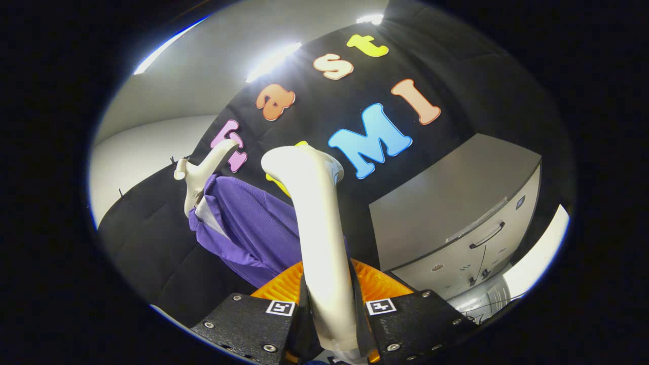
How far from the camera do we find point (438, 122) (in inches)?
26.64

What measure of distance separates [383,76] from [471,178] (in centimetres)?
71.7

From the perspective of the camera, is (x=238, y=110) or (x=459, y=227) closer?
(x=459, y=227)

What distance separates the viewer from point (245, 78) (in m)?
1.71

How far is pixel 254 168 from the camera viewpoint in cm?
85.0

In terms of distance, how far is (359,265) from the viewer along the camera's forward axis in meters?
0.12

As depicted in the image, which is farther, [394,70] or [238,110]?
[238,110]

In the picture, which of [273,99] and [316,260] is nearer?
[316,260]

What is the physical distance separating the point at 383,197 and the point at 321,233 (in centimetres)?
50.8

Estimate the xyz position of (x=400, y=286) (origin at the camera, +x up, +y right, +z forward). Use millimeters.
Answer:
(-72, 45, 82)

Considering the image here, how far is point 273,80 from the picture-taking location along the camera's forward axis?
68.9 cm

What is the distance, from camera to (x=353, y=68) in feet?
2.10

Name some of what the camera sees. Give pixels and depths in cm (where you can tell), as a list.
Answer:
- purple garment [248, 228]
- gray cabinet [456, 203]: 31.9 cm
- garment steamer [317, 228]: 11.6 cm
- black cloth wall [152, 243]
- white hanger [200, 175]

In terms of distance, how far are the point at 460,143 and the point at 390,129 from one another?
0.45m

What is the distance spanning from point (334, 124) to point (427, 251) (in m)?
0.71

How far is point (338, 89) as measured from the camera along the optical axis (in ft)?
2.27

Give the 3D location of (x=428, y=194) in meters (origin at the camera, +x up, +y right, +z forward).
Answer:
(-0.018, 0.286, 0.420)

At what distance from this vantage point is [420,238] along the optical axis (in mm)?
324
